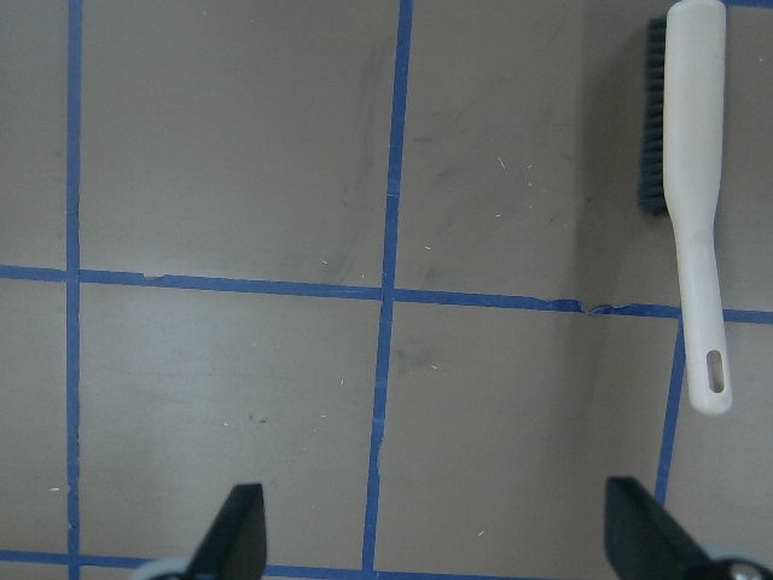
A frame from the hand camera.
How much should the hand move in the plane at right angles to the fingers to point right at the brush handle @ (693,87)? (in cm)

Right: 19 centimetres and up: 17 centimetres.

Determine the axial distance between the fingertips and the brush handle @ (693,87). (in cm)

23 centimetres.

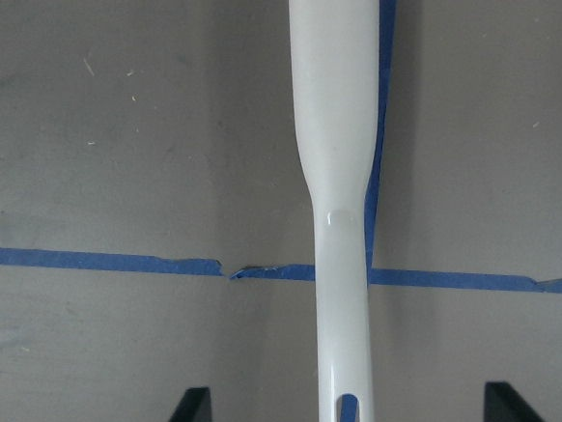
How much should the hand move in the plane at right angles to the fingers to point right at the brush handle @ (333,33)? (in cm)

Left: 0 centimetres and up: 14 centimetres.

Determine the axial distance between the fingertips and the brush handle @ (333,33). (in cm)

5 centimetres.

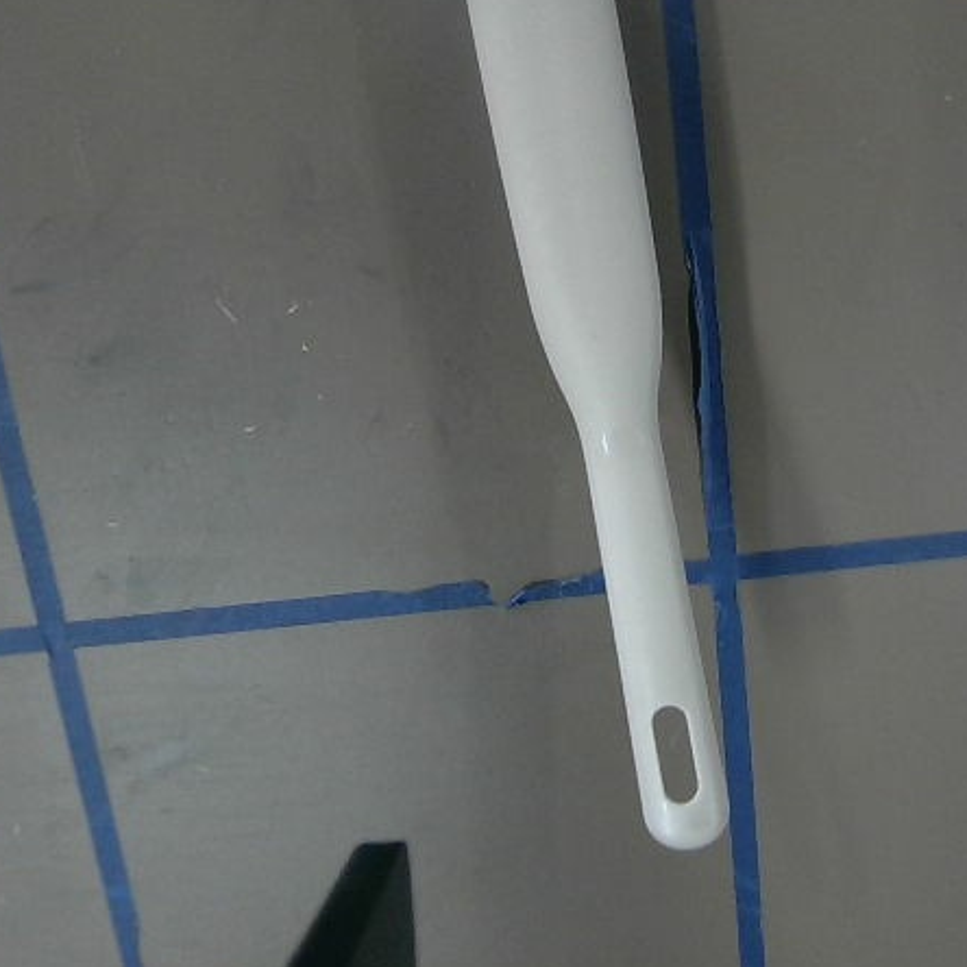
How much should the hand move in the plane at right angles to the fingers to point right at the brush handle @ (547,35)? (in cm)

Left: 4 centimetres and up: 17 centimetres.

Determine the axial distance between the fingertips and the brush handle @ (547,35). (in cm)

13 centimetres.

